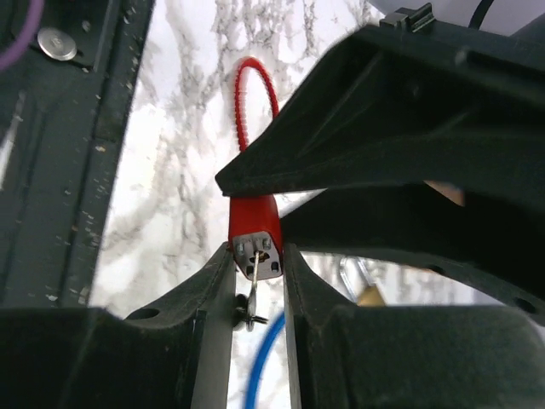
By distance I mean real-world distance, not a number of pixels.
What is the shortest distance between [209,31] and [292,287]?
16.42 inches

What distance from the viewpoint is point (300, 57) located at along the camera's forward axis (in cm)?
50.3

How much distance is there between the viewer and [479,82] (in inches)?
3.38

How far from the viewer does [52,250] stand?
11.84 inches

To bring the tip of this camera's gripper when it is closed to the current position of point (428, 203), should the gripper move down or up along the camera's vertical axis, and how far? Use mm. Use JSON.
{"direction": "up", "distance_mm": 21}

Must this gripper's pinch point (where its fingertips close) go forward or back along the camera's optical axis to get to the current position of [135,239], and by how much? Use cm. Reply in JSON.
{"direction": "forward", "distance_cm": 19.1}

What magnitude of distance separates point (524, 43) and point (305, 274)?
3.67 inches

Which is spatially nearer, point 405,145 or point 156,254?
point 405,145

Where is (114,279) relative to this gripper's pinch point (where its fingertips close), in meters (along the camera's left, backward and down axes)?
(0.150, -0.175, 0.051)

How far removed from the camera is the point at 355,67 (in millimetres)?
133

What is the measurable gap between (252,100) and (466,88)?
378 mm

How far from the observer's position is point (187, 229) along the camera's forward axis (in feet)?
1.22

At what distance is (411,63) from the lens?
104mm

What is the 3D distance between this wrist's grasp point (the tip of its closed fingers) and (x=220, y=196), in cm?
25.9

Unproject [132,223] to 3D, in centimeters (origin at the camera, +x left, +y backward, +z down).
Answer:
(14.5, -34.0, 1.8)

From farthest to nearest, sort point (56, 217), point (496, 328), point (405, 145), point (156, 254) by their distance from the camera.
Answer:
point (156, 254), point (56, 217), point (405, 145), point (496, 328)

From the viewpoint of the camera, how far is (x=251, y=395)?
378 millimetres

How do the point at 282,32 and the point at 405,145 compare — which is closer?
the point at 405,145

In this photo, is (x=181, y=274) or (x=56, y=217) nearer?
(x=56, y=217)

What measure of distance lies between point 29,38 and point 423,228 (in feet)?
1.22

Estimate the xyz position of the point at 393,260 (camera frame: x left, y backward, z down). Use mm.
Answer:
(-50, -141, 23)

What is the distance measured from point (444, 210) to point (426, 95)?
50mm

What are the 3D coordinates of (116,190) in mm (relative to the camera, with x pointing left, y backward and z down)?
(160, -336, -16)

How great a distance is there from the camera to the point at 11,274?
281 mm

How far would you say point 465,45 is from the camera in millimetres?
104

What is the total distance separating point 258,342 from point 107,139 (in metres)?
0.28

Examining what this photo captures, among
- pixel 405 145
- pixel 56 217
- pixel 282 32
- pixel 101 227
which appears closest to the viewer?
pixel 405 145
